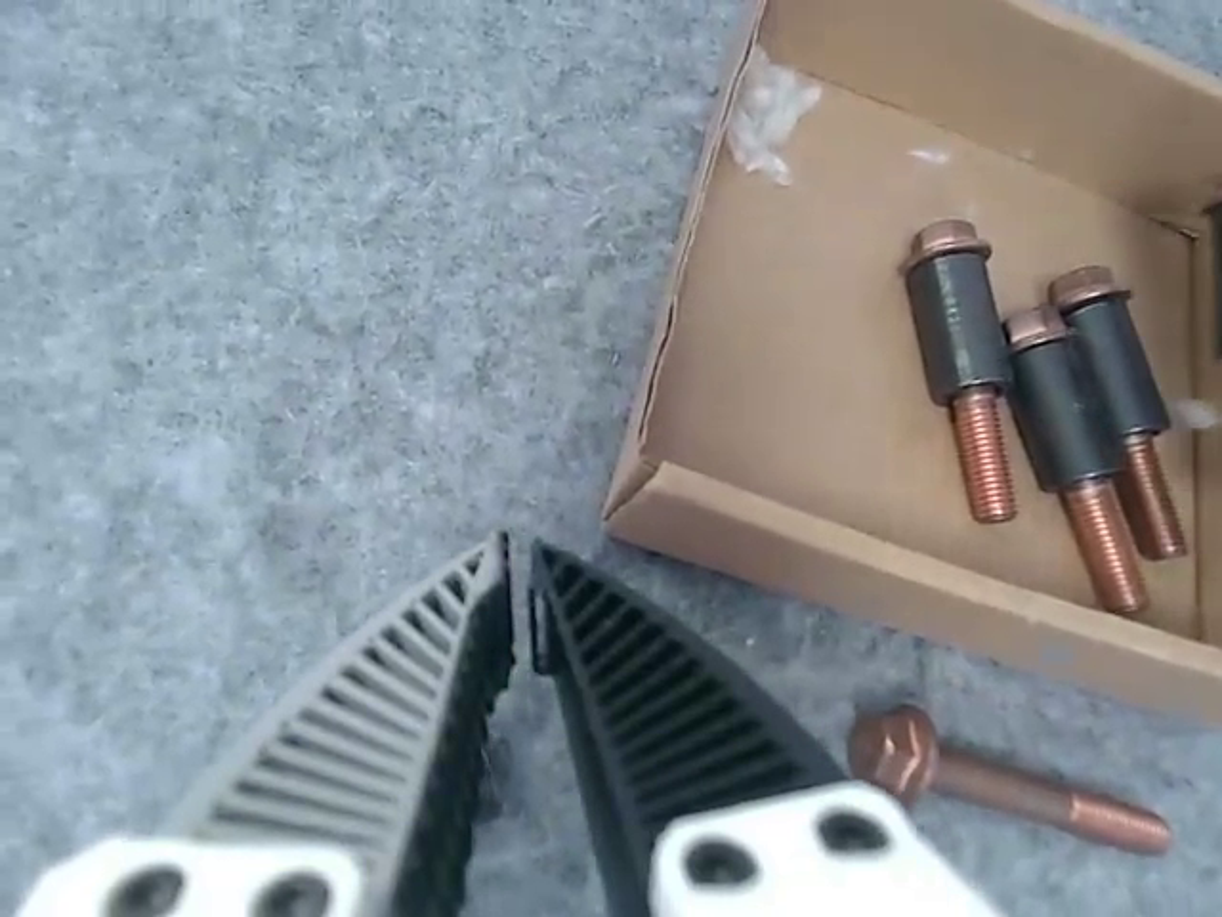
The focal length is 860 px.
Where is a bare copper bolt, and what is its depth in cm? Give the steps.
Location: (1003, 780)
Edge pixels: (850, 728), (1128, 851)
Size in pixels = √((1128 − 850)² + (851 − 728)²) = 304 px
Real size ≈ 7.4 cm
Distance from the camera = focal length × real size ÷ size in pixels = 860 × 7.4 ÷ 304 = 20.9 cm
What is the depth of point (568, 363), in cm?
21.6
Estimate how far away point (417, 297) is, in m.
0.210
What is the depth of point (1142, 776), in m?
0.213
